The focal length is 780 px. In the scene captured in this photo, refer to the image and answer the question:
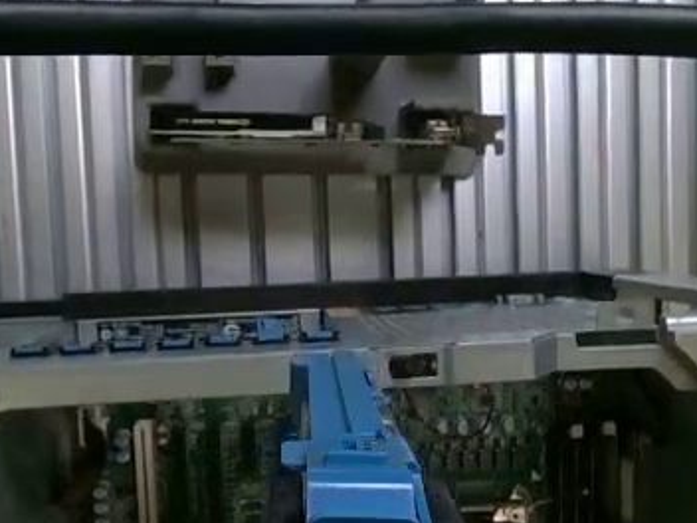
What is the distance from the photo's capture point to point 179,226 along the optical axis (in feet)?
1.531

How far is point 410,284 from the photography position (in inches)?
18.75

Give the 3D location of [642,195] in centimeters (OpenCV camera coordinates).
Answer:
(18.5, -4.1, 50.5)

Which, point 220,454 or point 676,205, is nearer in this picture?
point 220,454

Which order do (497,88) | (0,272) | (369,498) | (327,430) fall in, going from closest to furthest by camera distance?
(369,498) < (327,430) < (0,272) < (497,88)

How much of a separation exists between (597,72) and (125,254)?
0.312 metres

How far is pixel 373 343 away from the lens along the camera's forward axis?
32.7 centimetres

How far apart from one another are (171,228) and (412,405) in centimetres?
18.0

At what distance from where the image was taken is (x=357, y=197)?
0.481m

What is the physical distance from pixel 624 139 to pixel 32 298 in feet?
1.241

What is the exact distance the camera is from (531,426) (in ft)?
1.580

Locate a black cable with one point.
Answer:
(299,24)

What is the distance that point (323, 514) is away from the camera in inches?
4.51

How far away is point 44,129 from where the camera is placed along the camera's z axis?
1.487ft

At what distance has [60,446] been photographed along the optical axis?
1.369ft

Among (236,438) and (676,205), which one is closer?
(236,438)

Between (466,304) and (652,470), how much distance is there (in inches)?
5.63

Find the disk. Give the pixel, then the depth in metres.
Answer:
(359, 478), 0.122 metres

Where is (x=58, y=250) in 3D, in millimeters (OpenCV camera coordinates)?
(-174, -6, 457)
